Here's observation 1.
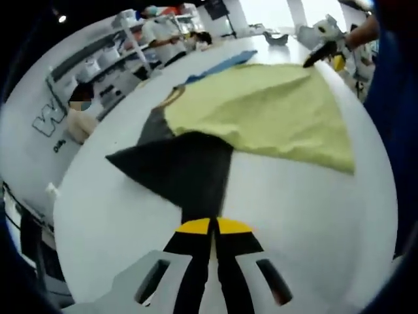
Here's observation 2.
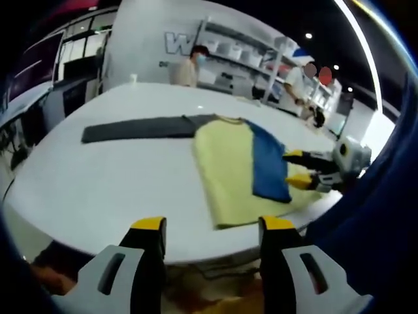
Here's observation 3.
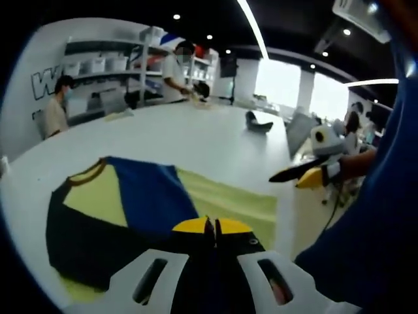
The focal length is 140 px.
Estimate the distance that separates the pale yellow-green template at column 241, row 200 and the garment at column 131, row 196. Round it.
21 centimeters
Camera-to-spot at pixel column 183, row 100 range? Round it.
167 centimeters
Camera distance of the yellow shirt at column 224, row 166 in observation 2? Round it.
29 centimeters
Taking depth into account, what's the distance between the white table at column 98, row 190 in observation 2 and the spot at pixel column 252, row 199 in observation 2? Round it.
26 centimeters
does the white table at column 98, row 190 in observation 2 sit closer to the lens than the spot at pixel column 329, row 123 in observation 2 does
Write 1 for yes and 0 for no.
1
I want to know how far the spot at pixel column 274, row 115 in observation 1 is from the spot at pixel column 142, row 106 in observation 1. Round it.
45 centimeters
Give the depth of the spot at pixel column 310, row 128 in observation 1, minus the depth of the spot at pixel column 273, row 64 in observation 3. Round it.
-412 centimeters
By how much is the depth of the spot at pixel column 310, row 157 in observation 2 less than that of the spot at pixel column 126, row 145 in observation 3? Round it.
17 centimeters
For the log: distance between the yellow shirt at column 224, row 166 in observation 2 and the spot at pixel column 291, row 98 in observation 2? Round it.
169 centimeters
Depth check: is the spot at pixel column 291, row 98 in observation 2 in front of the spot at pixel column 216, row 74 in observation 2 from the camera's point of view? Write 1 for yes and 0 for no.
1
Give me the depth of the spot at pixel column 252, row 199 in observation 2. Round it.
23 centimeters
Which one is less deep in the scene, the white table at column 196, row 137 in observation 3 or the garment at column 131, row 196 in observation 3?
the garment
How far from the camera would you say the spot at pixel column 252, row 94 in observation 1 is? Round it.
22 centimeters
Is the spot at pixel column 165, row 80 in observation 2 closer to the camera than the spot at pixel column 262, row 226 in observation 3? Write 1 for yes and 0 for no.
0
